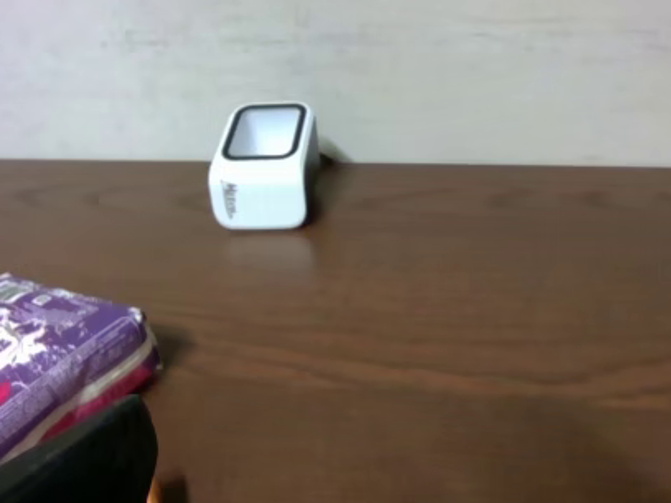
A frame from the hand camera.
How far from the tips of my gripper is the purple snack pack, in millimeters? Roughly 273 mm.
